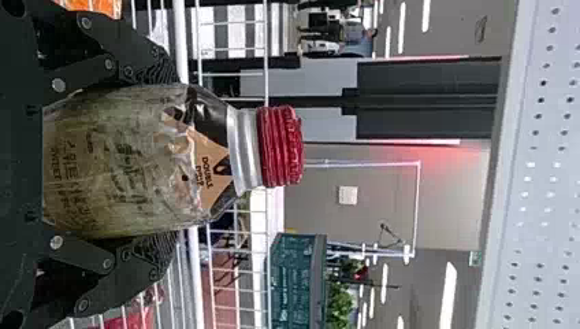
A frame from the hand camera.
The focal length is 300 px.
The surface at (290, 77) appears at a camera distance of 201 centimeters.
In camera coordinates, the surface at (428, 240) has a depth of 197 centimeters.
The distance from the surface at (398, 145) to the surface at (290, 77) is 85 centimeters.
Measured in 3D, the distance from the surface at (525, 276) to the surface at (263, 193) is 92 centimeters.
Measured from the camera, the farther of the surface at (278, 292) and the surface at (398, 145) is the surface at (398, 145).
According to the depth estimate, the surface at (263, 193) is 117 centimeters from the camera.
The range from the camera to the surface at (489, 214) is 32 centimeters.
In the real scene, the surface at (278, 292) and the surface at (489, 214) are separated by 112 centimeters, point to point.
